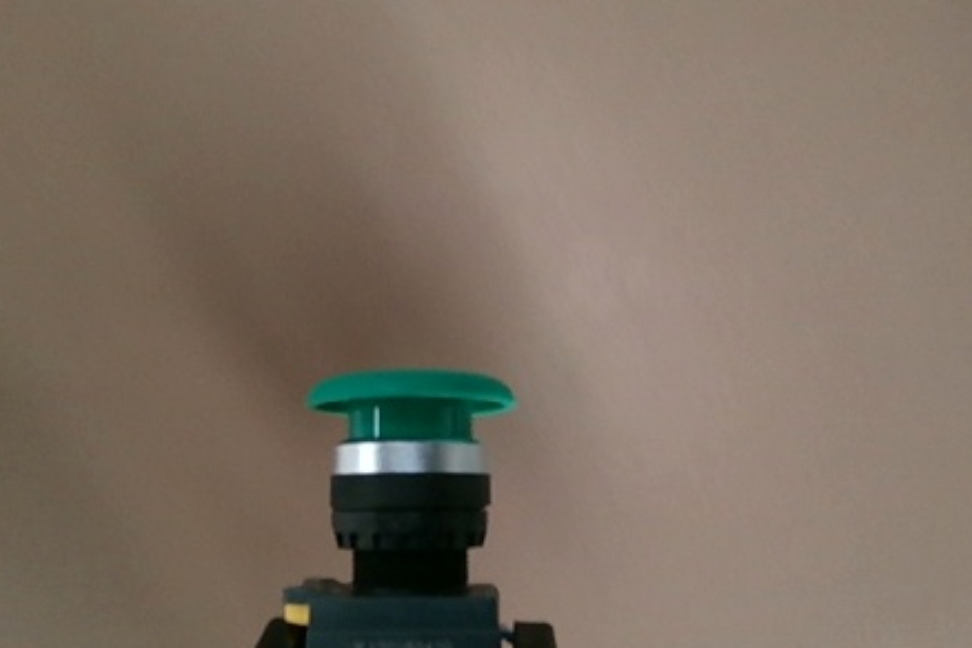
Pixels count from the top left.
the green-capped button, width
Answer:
1.2 cm.
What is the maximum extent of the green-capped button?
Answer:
3.7 cm.
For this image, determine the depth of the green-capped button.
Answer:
15.4 cm.
